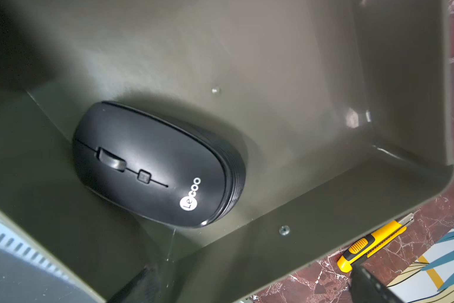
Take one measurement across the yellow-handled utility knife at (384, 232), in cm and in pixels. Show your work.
Actual size ≈ 15.9 cm
Endpoints: (338, 266), (412, 213)
Size in the image = √((412 - 338)² + (266 - 213)²) = 91 px
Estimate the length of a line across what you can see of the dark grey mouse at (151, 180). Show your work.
Actual size ≈ 5.6 cm
Endpoints: (140, 215), (172, 120)
Size in the image = √((172 - 140)² + (215 - 120)²) = 100 px
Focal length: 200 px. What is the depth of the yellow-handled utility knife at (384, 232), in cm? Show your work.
Distance from the camera = focal length · actual size / size in the image = 200 · 15.9 / 91 = 34.9 cm
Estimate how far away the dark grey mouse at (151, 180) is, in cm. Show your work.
Distance from the camera = focal length · actual size / size in the image = 200 · 5.6 / 100 = 11.2 cm
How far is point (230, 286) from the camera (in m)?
0.124
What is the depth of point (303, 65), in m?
0.130
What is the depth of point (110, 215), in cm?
12.5
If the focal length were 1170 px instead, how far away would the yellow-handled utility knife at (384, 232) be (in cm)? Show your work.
Distance from the camera = focal length · actual size / size in the image = 1170 · 15.9 / 91 = 204.4 cm
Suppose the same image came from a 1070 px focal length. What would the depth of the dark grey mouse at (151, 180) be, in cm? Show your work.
Distance from the camera = focal length · actual size / size in the image = 1070 · 5.6 / 100 = 59.9 cm
